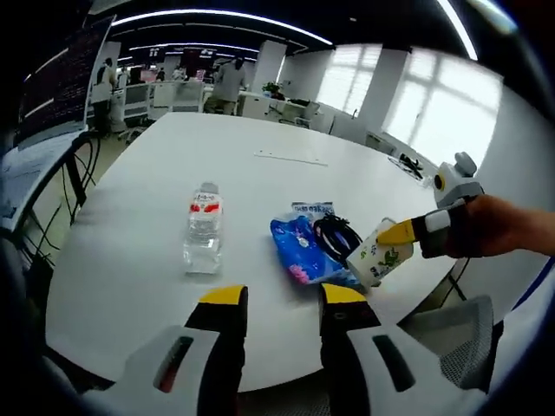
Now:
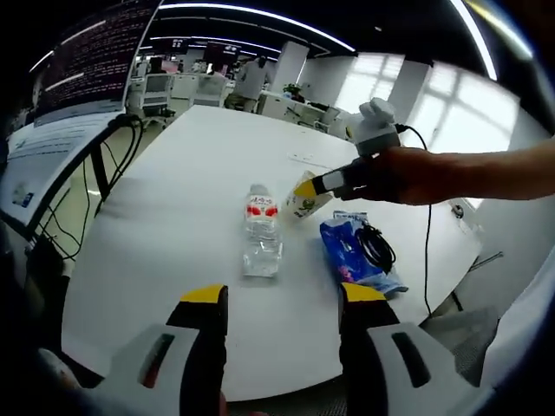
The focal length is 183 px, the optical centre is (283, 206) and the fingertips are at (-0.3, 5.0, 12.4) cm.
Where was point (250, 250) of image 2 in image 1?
[191, 247]
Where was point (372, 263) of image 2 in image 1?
[333, 258]
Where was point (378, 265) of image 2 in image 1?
[339, 260]
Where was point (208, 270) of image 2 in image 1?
[159, 269]
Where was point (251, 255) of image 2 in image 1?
[191, 252]
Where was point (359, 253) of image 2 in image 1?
[317, 248]
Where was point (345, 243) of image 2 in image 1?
[301, 239]
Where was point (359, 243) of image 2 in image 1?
[318, 237]
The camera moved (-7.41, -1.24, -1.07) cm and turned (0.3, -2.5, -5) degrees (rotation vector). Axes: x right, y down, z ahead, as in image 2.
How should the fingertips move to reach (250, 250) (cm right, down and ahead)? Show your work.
In image 1: (191, 247)
Lens distortion: too large to triangulate
Depth ≈ 23.5 cm
Right of the camera ≈ -4.4 cm
Down from the camera ≈ 5.8 cm
Offset = (right, down, depth) - fingertips = (-4.4, 5.8, 23.5) - (-0.3, 5.0, 12.4) = (-4.1, 0.8, 11.1) cm
Between the fingers? no
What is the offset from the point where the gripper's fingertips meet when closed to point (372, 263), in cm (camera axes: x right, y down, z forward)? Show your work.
In image 1: (333, 258)
Lens distortion: too large to triangulate
Depth ≈ 29.1 cm
Right of the camera ≈ 16.1 cm
Down from the camera ≈ 10.4 cm
Offset = (right, down, depth) - fingertips = (16.1, 10.4, 29.1) - (-0.3, 5.0, 12.4) = (16.4, 5.4, 16.7) cm
Between the fingers? no
